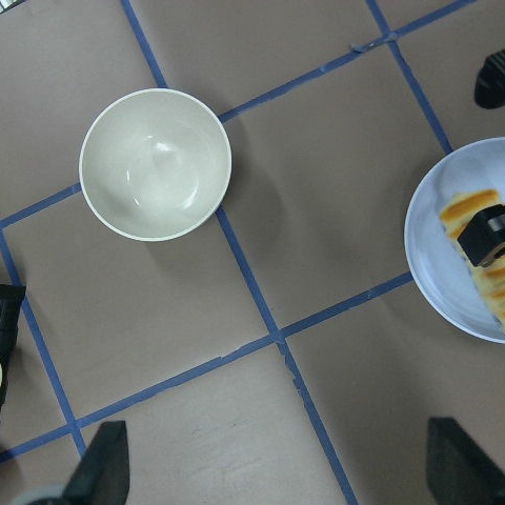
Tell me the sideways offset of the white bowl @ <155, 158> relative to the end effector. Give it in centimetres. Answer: That's 10.4 centimetres to the left.
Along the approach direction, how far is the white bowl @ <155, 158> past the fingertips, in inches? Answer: Something like 15.2 inches.
